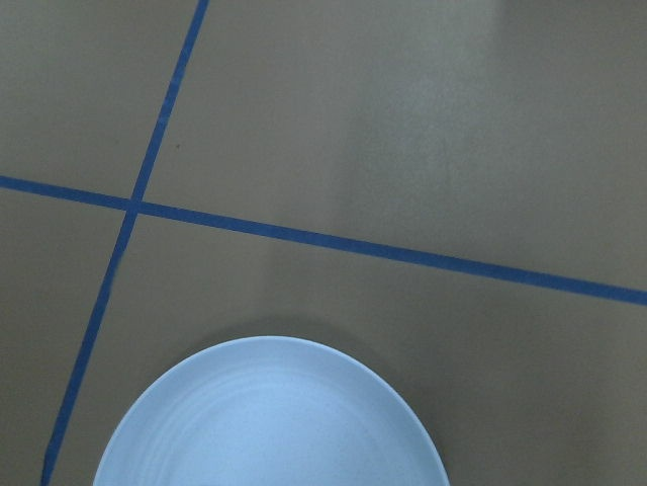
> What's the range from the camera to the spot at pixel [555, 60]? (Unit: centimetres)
Roughly 37.2 centimetres.
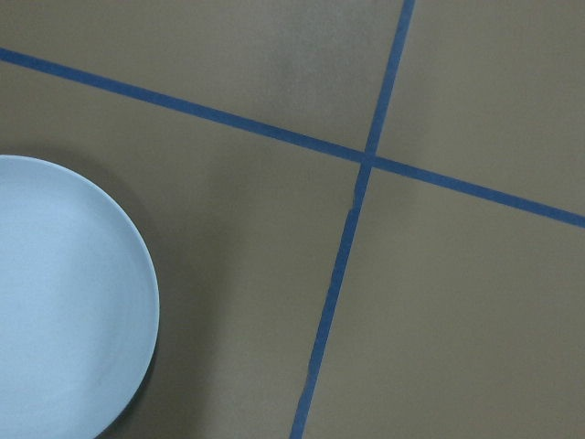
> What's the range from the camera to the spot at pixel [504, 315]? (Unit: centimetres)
Roughly 36.5 centimetres.
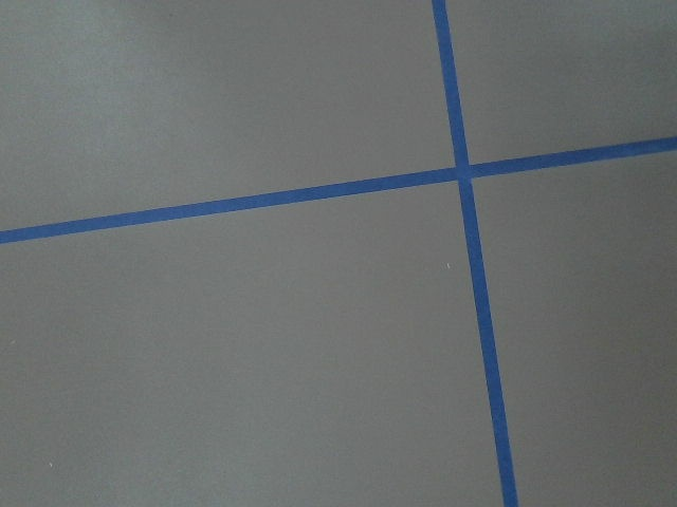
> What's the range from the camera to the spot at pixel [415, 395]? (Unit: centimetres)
Roughly 35.8 centimetres.
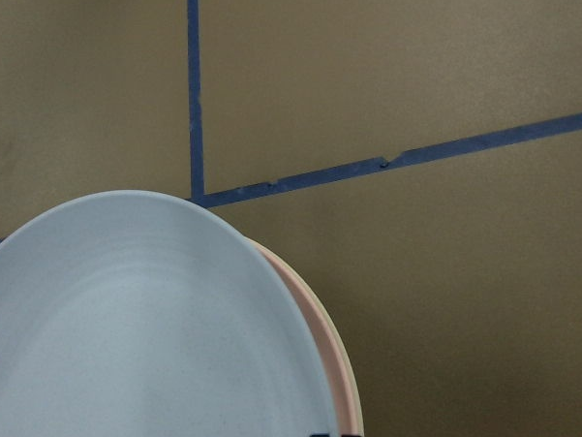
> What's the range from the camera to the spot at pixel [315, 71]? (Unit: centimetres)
Roughly 31.0 centimetres.
